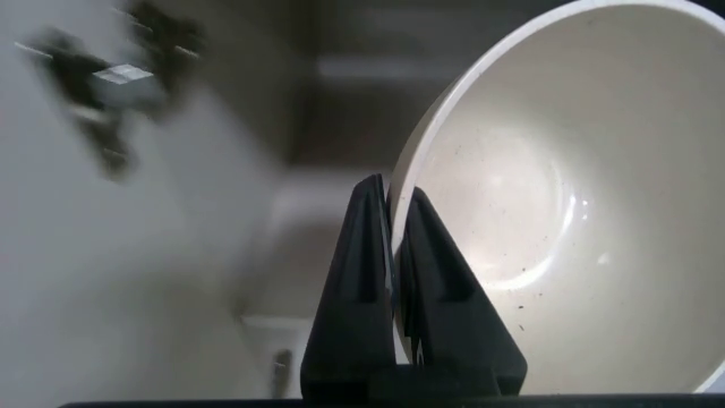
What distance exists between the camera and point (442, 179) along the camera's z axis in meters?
0.155

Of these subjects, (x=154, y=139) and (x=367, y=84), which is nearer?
(x=154, y=139)

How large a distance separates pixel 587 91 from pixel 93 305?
0.238 meters

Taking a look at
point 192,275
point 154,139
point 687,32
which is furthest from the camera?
point 192,275

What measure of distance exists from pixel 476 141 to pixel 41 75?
175 mm

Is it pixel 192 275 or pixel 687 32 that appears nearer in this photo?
pixel 687 32

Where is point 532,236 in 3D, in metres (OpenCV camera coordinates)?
(0.078, 0.013, 0.168)

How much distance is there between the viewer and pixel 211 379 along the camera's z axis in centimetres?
30.8

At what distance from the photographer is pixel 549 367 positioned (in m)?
0.146

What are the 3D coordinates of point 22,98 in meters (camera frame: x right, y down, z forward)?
(-0.126, -0.041, 0.137)

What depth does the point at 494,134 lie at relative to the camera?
15.7 centimetres

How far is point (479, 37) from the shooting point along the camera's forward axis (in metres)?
0.622

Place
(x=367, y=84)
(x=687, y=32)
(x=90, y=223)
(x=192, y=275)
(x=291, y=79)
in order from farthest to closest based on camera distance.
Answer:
(x=367, y=84) > (x=291, y=79) > (x=192, y=275) > (x=90, y=223) > (x=687, y=32)

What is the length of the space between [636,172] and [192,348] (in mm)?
293

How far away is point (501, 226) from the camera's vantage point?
165 millimetres

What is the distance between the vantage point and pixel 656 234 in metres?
0.153

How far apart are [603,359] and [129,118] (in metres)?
0.247

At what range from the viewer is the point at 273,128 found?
0.435 meters

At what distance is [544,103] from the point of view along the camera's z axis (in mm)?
150

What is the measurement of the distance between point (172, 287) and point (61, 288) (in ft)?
0.284

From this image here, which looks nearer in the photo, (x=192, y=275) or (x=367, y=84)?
(x=192, y=275)

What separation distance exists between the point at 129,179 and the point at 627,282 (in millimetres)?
244

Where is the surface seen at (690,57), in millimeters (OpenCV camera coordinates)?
(104, -48, 116)
